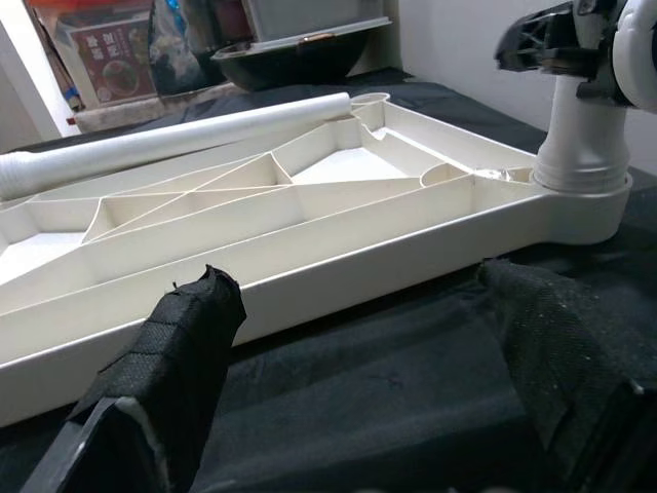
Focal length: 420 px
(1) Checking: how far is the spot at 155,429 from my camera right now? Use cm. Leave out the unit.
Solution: 6
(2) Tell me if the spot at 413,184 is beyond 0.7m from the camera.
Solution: No
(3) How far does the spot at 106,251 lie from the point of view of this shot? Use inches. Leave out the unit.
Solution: 12
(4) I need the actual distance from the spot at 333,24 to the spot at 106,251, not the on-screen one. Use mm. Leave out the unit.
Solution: 671
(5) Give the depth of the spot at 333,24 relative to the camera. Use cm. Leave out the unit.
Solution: 79
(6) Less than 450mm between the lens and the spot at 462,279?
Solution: Yes
